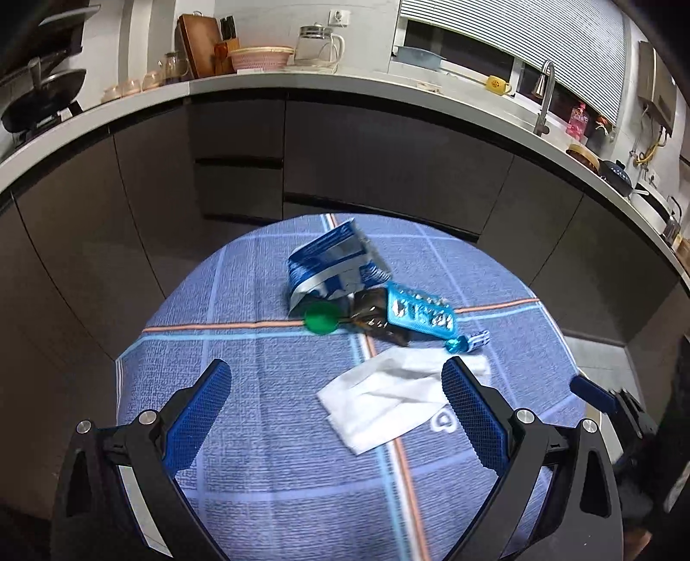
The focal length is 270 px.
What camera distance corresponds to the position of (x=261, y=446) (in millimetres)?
181

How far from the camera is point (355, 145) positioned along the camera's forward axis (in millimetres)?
672

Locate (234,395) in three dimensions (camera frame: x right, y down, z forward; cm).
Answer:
(-9.2, 9.3, 20.8)

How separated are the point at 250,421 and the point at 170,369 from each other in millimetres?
96

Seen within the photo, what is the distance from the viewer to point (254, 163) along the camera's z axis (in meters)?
0.753

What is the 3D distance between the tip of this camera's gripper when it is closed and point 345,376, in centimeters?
11.0

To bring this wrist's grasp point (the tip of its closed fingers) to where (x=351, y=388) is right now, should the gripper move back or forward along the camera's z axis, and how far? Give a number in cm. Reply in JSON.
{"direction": "forward", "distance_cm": 9.3}

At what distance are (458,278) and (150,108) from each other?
86.8 cm

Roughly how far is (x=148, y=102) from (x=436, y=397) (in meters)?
0.882

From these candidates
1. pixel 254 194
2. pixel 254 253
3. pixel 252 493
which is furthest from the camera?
pixel 254 194

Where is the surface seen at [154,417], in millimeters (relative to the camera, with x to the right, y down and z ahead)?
(-59, 40, 62)

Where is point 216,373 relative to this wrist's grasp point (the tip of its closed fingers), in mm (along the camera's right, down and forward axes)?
(-49, -1, -34)

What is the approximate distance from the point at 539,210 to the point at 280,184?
0.873 m

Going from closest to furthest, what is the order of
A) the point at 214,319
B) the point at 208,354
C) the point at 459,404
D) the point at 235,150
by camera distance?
the point at 459,404 < the point at 208,354 < the point at 214,319 < the point at 235,150

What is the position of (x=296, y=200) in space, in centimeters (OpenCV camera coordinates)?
(-13.9, -29.6, 83.4)

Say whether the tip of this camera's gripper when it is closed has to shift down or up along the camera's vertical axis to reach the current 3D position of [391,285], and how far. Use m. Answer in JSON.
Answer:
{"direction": "up", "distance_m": 0.040}

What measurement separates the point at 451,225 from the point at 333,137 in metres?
0.464

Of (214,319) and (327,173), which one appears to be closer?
(214,319)

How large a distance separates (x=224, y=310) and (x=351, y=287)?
139 millimetres

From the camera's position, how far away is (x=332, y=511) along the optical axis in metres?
0.150

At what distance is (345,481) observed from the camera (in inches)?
6.69

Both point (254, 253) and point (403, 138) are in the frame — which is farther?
point (403, 138)

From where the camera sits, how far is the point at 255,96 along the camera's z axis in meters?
0.591

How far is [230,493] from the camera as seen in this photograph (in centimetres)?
14.7

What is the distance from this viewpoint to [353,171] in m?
0.735

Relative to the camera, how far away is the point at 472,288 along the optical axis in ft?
1.148

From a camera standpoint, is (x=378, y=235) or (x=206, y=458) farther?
(x=378, y=235)
